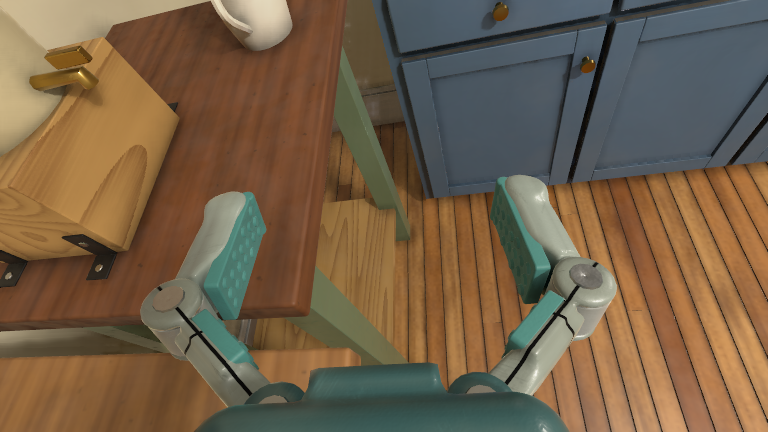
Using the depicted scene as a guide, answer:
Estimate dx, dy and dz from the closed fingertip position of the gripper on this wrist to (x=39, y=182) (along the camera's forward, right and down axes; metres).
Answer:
(0.267, -0.335, -0.029)

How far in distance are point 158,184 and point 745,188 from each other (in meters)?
1.566

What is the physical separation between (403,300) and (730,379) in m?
0.866

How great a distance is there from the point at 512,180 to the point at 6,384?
573mm

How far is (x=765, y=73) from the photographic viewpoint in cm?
89.0

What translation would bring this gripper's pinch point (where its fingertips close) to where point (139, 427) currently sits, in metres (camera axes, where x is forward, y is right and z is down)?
(0.244, -0.223, 0.199)

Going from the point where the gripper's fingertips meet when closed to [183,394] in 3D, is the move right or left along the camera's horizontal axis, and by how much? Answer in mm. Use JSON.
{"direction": "left", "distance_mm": 185}

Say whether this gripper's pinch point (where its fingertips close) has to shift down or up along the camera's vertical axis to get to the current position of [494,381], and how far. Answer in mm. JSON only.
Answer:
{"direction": "down", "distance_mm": 34}

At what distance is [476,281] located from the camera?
1264mm

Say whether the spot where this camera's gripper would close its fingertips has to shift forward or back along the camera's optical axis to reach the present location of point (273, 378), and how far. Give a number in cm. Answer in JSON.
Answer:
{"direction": "forward", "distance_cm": 23.7}

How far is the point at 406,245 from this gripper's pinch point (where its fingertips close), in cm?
127.6

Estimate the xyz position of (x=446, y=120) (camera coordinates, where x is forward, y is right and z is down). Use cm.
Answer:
(104.0, 16.4, -25.1)

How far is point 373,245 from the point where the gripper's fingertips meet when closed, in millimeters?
1050

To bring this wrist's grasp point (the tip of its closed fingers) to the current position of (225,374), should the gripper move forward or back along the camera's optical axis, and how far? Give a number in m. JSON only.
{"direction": "back", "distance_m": 0.044}

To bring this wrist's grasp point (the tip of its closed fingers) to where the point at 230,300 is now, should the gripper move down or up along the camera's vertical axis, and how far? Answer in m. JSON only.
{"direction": "down", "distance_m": 0.025}

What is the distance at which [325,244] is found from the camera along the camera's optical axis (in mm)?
1208

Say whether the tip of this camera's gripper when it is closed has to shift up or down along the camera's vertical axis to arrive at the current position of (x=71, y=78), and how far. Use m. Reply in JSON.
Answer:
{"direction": "up", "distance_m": 0.129}

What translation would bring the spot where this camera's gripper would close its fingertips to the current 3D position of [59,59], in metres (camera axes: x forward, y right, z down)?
(0.248, -0.300, -0.142)

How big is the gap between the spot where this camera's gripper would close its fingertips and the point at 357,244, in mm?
1067

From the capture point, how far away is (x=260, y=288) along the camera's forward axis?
0.408 metres
